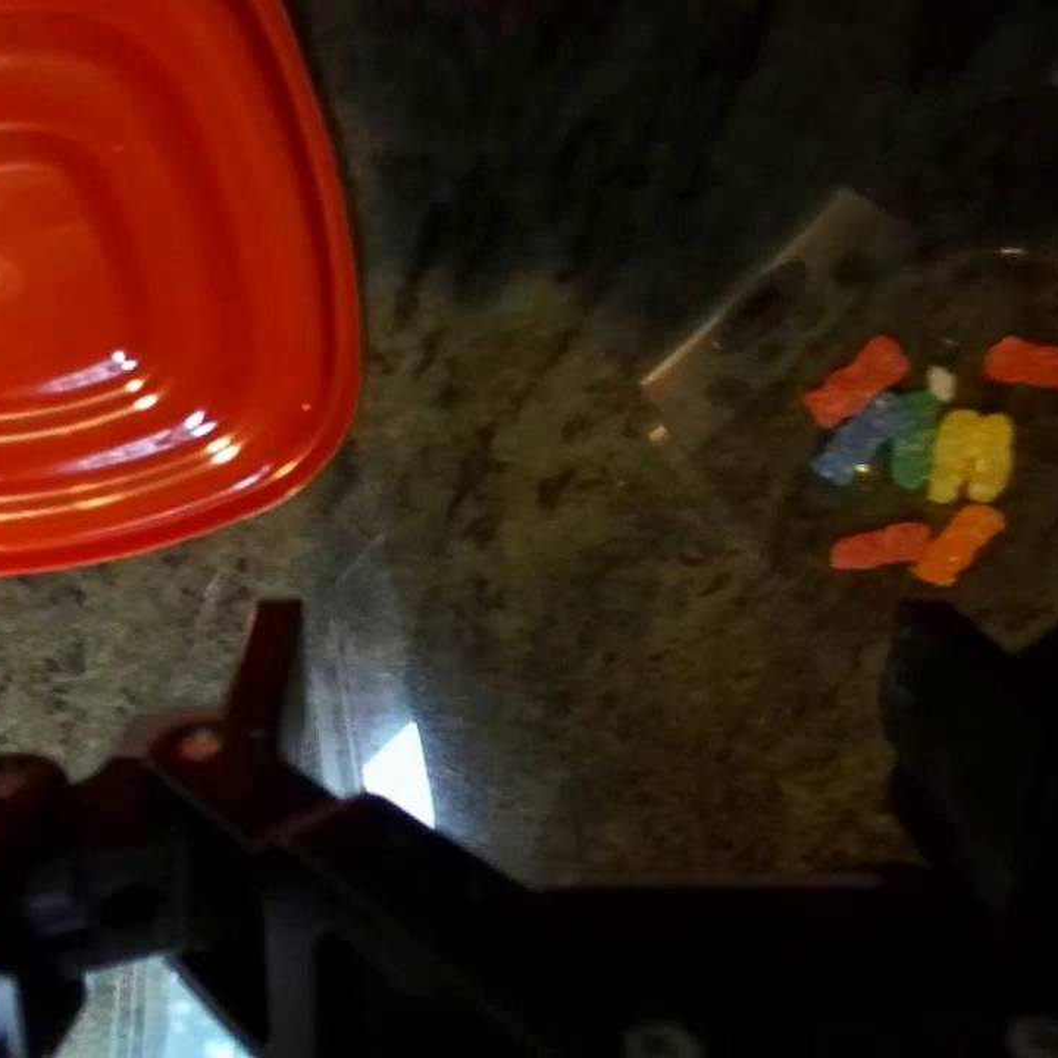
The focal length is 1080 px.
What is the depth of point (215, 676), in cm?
32.8
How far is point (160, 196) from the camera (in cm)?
23.9
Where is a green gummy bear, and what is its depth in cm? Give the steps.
Position in the image: (914, 435)
Endpoints: (906, 488), (921, 390)
Size in the image = √((921 − 906)² + (488 − 390)²) = 99 px
Actual size ≈ 2.9 cm
Depth = focal length × actual size / size in the image = 1080 × 2.9 / 99 = 31.6 cm
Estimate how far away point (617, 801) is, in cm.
38.3
